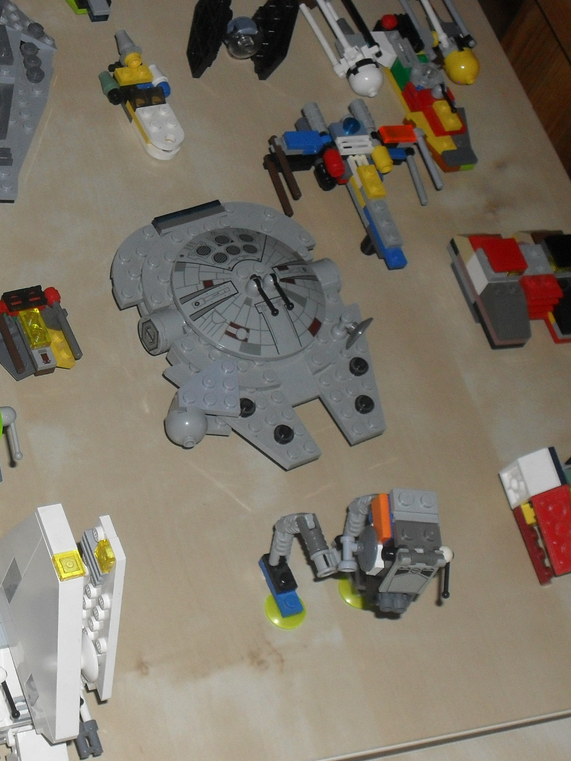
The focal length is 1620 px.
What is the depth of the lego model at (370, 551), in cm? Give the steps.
Edges: (266, 580), (441, 534)
True span ~ 6.6 cm
Apparent span = sqrt((441 - 266)**2 + (580 - 534)**2) = 181 px
Distance from the camera = focal length * true span / apparent span = 1620 * 6.6 / 181 = 59.1 cm
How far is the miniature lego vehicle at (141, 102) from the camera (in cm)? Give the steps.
Edges: (119, 30), (171, 158)
True span ~ 6.1 cm
Apparent span = sqrt((171 - 119)**2 + (158 - 30)**2) = 138 px
Distance from the camera = focal length * true span / apparent span = 1620 * 6.1 / 138 = 71.6 cm
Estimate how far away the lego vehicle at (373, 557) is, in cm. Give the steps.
Edges: (265, 579), (440, 534)
True span ~ 6.6 cm
Apparent span = sqrt((440 - 265)**2 + (579 - 534)**2) = 181 px
Distance from the camera = focal length * true span / apparent span = 1620 * 6.6 / 181 = 59.1 cm
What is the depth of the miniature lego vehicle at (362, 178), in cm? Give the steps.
Edges: (306, 103), (403, 267)
True span ~ 8.2 cm
Apparent span = sqrt((403 - 306)**2 + (267 - 103)**2) = 191 px
Distance from the camera = focal length * true span / apparent span = 1620 * 8.2 / 191 = 69.5 cm
